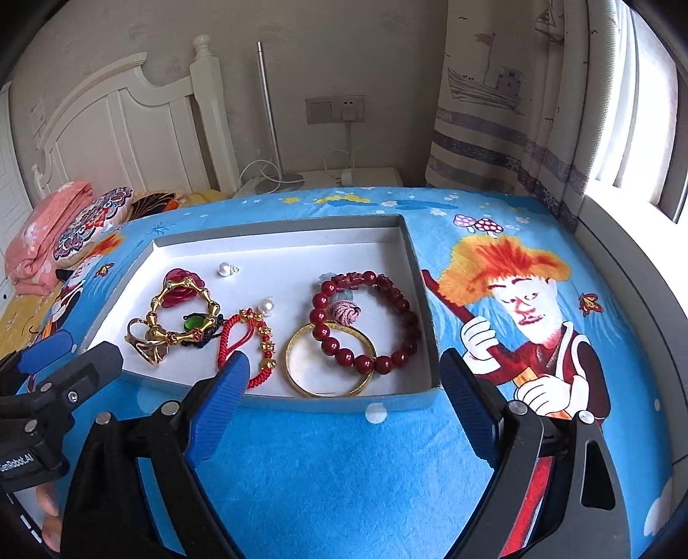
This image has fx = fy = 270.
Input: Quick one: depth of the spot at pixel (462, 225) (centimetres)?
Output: approximately 28.3 centimeters
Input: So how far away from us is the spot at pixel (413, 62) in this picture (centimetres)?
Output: approximately 56.1 centimeters
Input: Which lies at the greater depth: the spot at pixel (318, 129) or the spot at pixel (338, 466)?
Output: the spot at pixel (318, 129)
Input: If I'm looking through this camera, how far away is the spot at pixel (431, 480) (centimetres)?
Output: approximately 11.3 centimeters
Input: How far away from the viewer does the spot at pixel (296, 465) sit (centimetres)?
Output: approximately 12.5 centimeters
